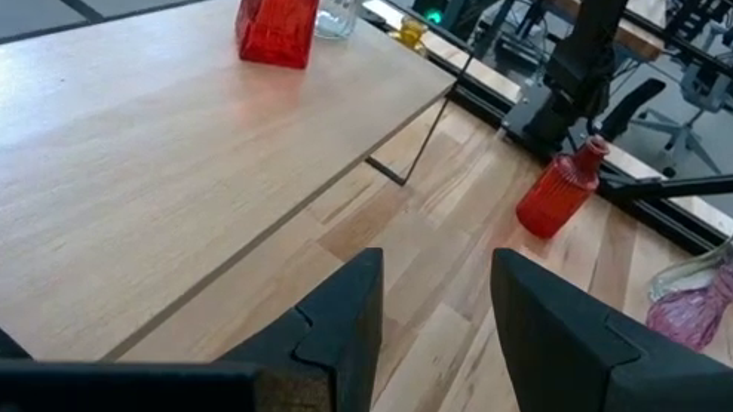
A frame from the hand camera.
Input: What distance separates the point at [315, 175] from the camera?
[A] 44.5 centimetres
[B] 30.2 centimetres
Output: [B]
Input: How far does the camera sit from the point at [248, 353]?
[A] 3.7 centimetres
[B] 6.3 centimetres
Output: [B]
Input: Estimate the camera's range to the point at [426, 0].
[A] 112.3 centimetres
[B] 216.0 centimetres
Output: [B]
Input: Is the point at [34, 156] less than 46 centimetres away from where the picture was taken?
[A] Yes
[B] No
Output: [A]
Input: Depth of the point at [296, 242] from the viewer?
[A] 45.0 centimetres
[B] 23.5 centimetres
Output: [A]
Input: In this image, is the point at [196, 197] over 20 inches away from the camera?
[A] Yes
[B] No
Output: [B]
